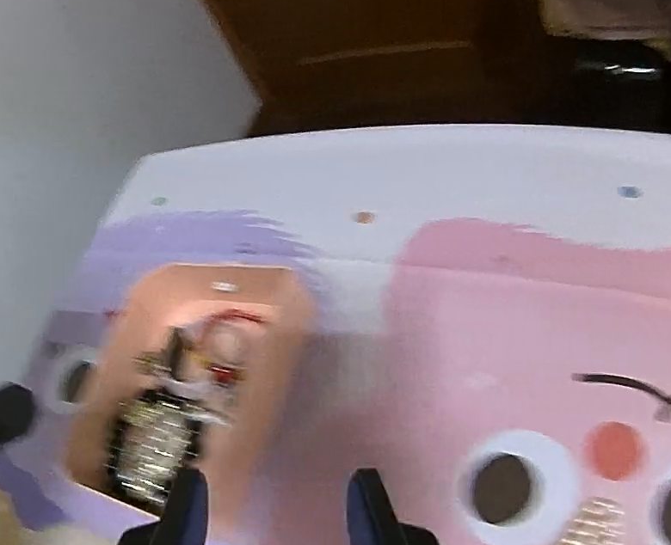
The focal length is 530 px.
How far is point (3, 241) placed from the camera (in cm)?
85.7

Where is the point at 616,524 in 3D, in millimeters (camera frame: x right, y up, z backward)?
(155, -127, -229)

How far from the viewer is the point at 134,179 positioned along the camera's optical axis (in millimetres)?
577

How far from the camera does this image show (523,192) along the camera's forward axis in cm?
38.7

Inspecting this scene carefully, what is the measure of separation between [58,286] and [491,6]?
1.261 m

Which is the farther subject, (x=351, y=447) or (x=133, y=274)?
(x=133, y=274)

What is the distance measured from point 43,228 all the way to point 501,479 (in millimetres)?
985

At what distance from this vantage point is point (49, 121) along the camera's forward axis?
0.946 meters

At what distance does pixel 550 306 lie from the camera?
32.3 centimetres

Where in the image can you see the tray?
(275, 305)

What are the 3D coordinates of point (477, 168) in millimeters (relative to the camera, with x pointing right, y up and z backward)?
(117, 86, -416)

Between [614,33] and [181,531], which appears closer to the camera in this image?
[181,531]

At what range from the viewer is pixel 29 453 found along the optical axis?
0.377 meters

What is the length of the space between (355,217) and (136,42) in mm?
1049

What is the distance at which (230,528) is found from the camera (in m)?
0.286

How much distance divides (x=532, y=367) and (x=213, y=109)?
54.03 inches

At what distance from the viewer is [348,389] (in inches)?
13.01

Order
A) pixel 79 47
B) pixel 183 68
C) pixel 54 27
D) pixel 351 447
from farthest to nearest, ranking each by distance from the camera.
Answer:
1. pixel 183 68
2. pixel 79 47
3. pixel 54 27
4. pixel 351 447
